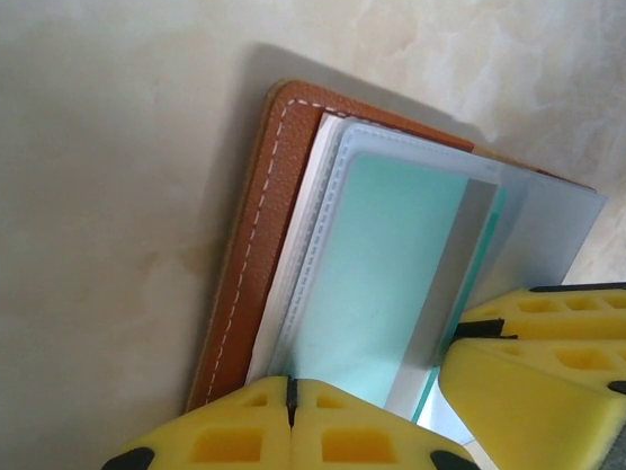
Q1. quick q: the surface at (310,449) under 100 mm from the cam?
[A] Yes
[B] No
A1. [A] Yes

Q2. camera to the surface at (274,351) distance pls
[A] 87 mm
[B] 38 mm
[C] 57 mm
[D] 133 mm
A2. [A] 87 mm

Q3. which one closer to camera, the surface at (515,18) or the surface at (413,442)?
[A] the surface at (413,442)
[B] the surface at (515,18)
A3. [A] the surface at (413,442)

